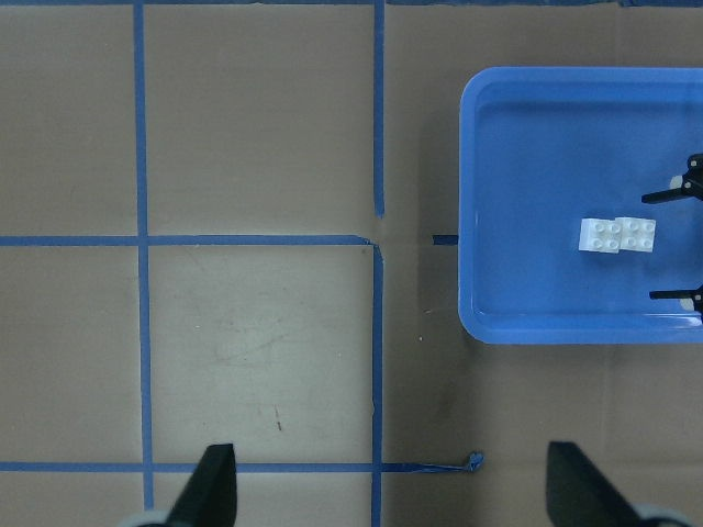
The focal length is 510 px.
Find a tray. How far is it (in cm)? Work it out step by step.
Pixel: (527, 153)
Edges: (580, 67), (580, 343)
Size in pixels = 343 − 67 = 276 px
Actual size ≈ 26.2 cm
Depth = focal length × actual size / size in pixels = 510 × 26.2 / 276 = 48.4 cm
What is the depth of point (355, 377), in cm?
52.7
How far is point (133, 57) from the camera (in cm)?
50.6
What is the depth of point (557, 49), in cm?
50.9
